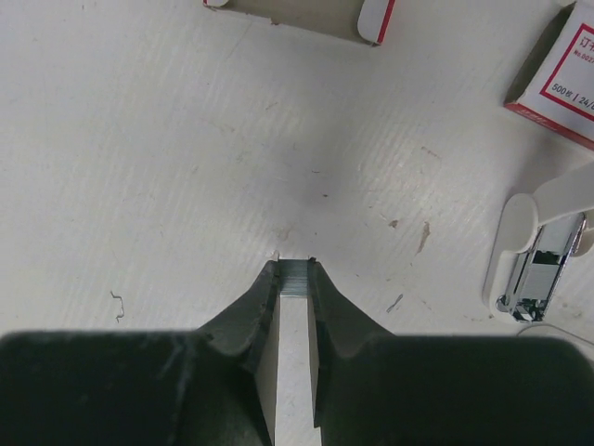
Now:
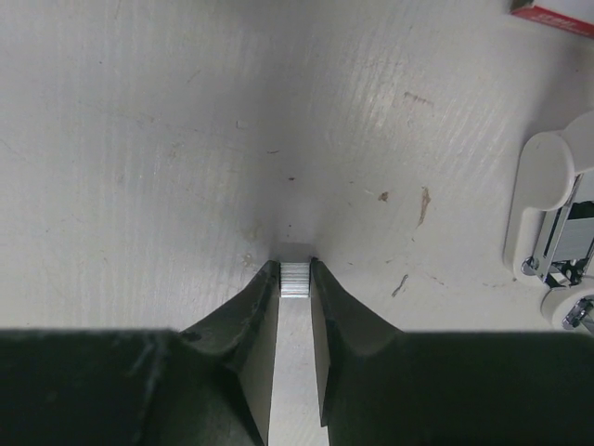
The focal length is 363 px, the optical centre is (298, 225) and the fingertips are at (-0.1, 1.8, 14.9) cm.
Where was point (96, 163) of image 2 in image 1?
[181, 154]
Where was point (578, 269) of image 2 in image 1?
[540, 310]
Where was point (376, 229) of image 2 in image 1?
[383, 250]
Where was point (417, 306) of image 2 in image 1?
[406, 324]
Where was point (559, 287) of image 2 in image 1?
[523, 320]
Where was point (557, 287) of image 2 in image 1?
[521, 320]
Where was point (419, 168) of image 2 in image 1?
[424, 206]
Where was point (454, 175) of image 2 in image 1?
[451, 216]
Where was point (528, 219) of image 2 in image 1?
[504, 261]
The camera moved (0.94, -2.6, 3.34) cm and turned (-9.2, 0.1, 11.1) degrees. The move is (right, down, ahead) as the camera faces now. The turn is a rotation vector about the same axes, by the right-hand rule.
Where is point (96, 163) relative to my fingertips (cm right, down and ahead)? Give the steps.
In image 1: (181, 154)
Lens distortion: small
Corrected for the turn = (181, 154) rotated by (9.2, -0.1, -11.1) degrees = (158, 117)
Parallax in x = 158 - 96 = 62 px
Pixels from centre = 158 - 298 = -140 px
Depth = (focal length × move right - pixels from centre × move ahead) / parallax = (363 × 0.94 - (-140) × 3.34) / 62 = (341.22 - (-467.6)) / 62 = 808.82 / 62 = 13.0 cm
Right of the camera = (x - centre x) × depth / focal length = (96 - 298) × 13.0 / 363 = -7.2 cm
Down from the camera = (y - centre y) × depth / focal length = (163 - 225) × 13.0 / 363 = -2.2 cm
From the fingertips = (right, down, depth) - fingertips = (-7.2, -2.2, 13.0) - (-0.1, 1.8, 14.9) = (-7.1, -4.0, -1.9) cm
Between the fingers? no
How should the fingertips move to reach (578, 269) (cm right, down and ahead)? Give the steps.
In image 1: (540, 310)
Lens distortion: small
Corrected for the turn = (540, 310) rotated by (9.2, -0.1, -11.1) degrees = (542, 204)
Parallax in y = 204 - 269 = -65 px
Pixels from centre = 204 - 225 = -21 px
Depth = (focal length × move down - pixels from centre × move ahead) / parallax = (363 × (-2.6) - (-21) × 3.34) / (-65) = (-943.8 - (-70.14)) / (-65) = -873.66 / (-65) = 13.4 cm
Right of the camera ≈ 10.5 cm
Down from the camera ≈ 1.7 cm
From the fingertips = (right, down, depth) - fingertips = (10.5, 1.7, 13.4) - (-0.1, 1.8, 14.9) = (10.6, -0.1, -1.5) cm
Between the fingers? no
